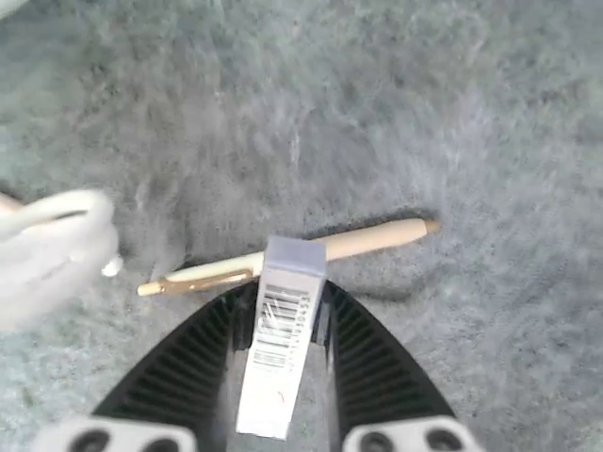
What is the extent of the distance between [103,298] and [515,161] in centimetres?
20.9

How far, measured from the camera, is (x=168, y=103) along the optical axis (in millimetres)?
179

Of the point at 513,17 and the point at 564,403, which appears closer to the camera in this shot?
the point at 513,17

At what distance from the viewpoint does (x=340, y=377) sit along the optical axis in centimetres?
9.4

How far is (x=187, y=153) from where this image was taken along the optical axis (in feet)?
0.616

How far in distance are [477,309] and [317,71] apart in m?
0.140

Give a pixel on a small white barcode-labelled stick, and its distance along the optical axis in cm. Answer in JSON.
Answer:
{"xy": [275, 344], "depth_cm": 12.5}

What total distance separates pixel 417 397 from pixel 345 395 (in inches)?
0.58

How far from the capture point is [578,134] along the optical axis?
0.179 metres

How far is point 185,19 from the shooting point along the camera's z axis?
0.545 ft

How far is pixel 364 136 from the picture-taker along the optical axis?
0.598 feet

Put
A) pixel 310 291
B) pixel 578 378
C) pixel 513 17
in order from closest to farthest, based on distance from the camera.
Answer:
pixel 310 291, pixel 513 17, pixel 578 378

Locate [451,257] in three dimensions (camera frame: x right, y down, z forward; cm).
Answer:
(6.8, 1.5, 20.4)

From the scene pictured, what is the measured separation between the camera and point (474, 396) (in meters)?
0.237

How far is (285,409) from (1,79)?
17.6 centimetres

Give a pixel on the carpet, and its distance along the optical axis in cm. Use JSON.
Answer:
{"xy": [311, 151], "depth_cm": 18.6}

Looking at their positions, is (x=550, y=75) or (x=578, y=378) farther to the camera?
(x=578, y=378)

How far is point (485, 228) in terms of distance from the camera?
19.8 centimetres

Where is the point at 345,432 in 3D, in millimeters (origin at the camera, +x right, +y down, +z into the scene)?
(7, 38, 79)
